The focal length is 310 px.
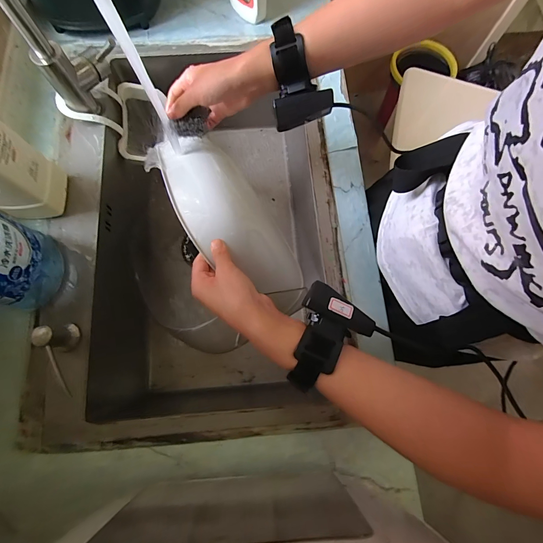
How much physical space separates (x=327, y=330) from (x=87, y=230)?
423 millimetres

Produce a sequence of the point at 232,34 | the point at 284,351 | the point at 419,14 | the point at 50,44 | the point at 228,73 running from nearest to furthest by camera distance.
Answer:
the point at 284,351
the point at 419,14
the point at 228,73
the point at 50,44
the point at 232,34

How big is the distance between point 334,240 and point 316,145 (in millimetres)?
175

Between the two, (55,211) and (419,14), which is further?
(55,211)

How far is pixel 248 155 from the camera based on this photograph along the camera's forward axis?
2.535 ft

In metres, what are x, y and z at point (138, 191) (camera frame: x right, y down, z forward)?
(-0.269, -0.163, 0.618)

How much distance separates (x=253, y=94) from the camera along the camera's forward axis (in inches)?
14.12

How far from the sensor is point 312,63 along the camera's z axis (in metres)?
0.341

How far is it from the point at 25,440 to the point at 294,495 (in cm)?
35.7

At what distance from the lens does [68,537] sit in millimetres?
298

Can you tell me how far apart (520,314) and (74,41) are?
85.2 centimetres

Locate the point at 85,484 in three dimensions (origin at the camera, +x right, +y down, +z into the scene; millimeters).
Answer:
(-240, 275, 395)

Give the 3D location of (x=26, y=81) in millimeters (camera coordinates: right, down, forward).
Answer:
(-447, -347, 558)

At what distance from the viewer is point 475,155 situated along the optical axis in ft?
0.924

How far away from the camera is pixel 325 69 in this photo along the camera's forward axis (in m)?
0.347

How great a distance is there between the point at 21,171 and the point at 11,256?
122 mm

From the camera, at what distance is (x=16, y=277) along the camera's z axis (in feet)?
1.280

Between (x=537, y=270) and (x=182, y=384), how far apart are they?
58.9 cm

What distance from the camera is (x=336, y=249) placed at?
0.487 meters

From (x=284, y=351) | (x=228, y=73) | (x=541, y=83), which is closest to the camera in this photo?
(x=541, y=83)

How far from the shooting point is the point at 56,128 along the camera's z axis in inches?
21.36

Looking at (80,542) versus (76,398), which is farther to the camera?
(76,398)

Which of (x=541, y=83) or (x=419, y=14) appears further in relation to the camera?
(x=419, y=14)
